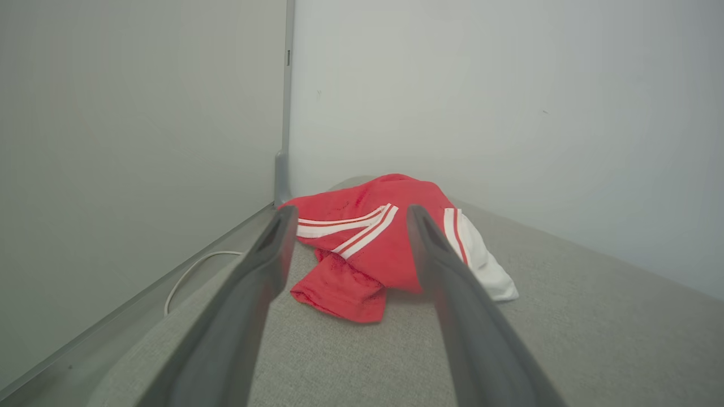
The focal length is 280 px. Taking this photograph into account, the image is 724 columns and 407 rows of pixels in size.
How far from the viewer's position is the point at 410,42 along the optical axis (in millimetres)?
585

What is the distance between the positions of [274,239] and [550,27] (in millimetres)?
614

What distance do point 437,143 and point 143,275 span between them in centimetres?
70.0

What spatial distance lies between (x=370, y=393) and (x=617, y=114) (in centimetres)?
59.9

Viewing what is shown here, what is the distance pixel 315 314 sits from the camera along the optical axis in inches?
10.50

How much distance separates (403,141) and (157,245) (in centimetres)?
59.4

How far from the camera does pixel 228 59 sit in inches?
22.34

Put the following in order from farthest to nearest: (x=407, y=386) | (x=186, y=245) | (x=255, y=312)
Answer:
(x=186, y=245) > (x=407, y=386) > (x=255, y=312)

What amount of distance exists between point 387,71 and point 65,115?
57.0cm

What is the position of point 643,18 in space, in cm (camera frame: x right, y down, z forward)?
(46.0, -28.3, 40.6)

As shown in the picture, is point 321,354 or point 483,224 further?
point 483,224

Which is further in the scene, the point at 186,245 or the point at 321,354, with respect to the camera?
the point at 186,245

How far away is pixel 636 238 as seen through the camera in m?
0.518

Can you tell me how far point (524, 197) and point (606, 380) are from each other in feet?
1.373

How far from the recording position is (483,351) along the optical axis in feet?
0.182

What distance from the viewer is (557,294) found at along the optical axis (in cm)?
31.6

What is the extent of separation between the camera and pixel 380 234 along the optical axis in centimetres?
30.1

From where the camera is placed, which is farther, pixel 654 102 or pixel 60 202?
pixel 654 102

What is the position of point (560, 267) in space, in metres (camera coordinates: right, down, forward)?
(0.273, 0.098, 0.363)

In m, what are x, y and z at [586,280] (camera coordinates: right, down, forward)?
(0.298, 0.112, 0.347)

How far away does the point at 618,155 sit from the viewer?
0.488 meters

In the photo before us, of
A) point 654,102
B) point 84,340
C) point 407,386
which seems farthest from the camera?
point 84,340

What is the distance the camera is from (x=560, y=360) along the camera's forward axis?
245mm
